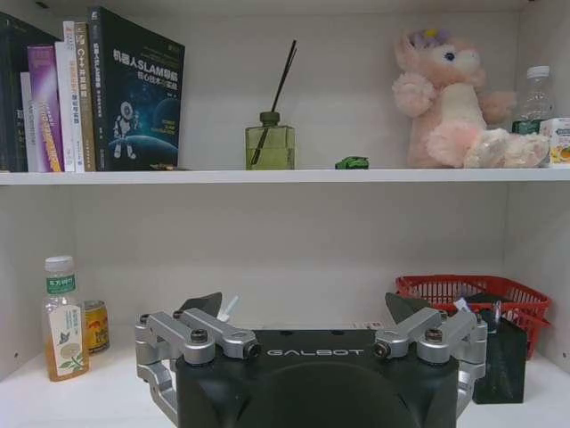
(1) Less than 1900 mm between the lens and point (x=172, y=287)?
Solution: yes
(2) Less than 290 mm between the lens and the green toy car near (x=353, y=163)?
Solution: no
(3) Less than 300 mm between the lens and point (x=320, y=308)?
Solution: no
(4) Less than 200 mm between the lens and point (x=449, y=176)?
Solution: no
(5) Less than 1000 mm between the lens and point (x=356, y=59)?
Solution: yes
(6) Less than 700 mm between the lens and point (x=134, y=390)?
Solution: yes
